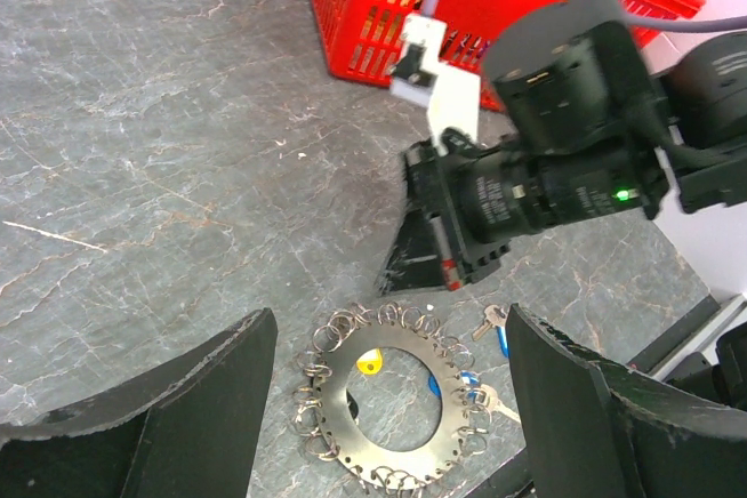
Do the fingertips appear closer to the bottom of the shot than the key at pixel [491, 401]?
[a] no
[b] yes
a

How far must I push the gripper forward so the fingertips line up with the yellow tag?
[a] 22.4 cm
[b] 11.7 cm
b

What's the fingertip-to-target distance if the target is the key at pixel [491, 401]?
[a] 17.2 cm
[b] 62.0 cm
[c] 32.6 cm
c

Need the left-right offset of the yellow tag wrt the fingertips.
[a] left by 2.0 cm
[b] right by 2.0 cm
a

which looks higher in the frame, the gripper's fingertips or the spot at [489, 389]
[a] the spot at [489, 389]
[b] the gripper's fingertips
b

